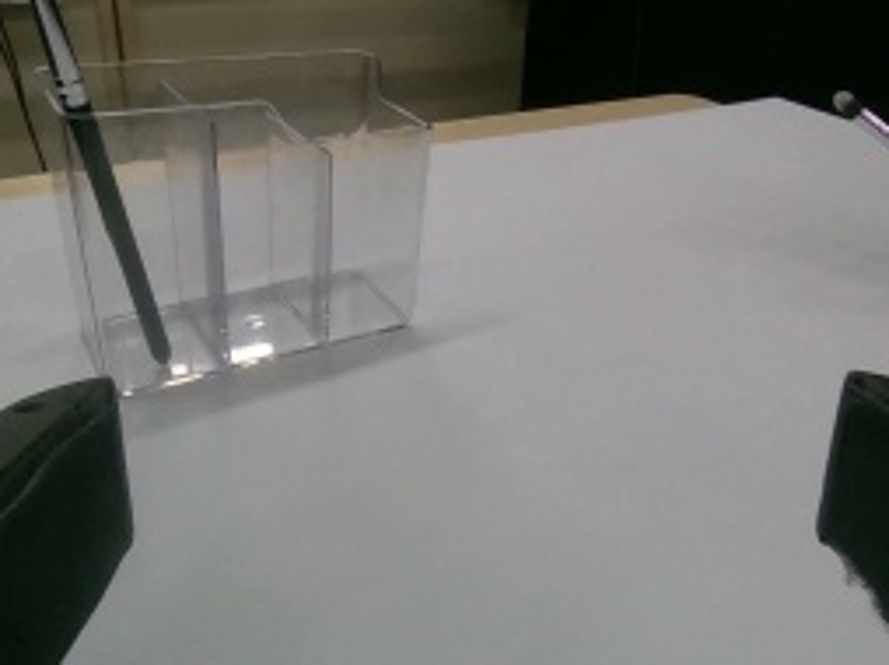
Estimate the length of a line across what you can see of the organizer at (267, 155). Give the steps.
Real size: about 12.6 cm
Opposite edges: (68, 238), (423, 178)
Size in the image = sqrt((423 - 68)^2 + (238 - 178)^2) = 360 px
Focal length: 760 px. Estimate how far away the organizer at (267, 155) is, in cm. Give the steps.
Distance = focal length * real size / size in the image = 760 * 12.6 / 360 = 26.6 cm
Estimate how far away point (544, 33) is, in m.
1.45
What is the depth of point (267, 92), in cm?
29.6
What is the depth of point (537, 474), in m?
0.26
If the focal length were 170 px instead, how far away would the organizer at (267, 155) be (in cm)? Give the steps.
Distance = focal length * real size / size in the image = 170 * 12.6 / 360 = 6.0 cm
